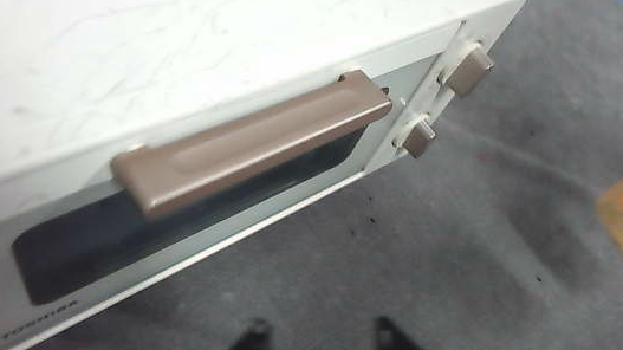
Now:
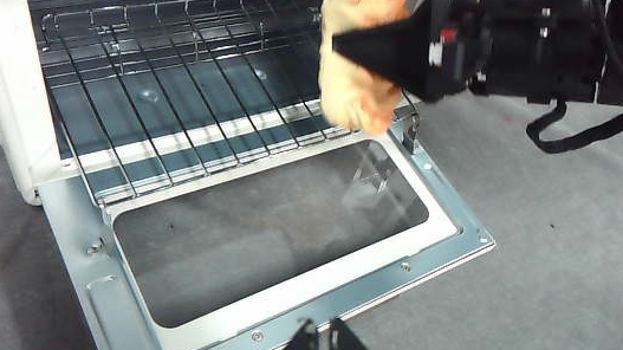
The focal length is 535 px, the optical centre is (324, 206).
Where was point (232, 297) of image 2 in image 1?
out of view
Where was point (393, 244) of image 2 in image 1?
hidden
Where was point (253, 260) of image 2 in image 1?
out of view
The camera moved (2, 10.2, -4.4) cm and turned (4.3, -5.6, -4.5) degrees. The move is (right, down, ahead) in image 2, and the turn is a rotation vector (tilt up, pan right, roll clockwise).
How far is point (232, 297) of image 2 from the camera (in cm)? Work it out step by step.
Same point in image 1: out of view, so can't triangulate
Depth by eye ≈ 38.4 cm
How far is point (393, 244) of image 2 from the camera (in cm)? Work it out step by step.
Same point in image 1: hidden, so can't triangulate
Depth by eye ≈ 40.0 cm
